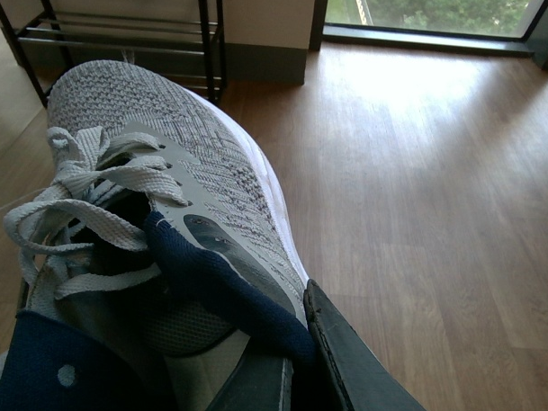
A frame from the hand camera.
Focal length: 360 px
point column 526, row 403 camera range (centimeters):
56.1
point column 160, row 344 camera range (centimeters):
11.9
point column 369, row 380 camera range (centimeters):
6.3
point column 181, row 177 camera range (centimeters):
13.0
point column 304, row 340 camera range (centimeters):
7.2
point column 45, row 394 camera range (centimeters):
9.9
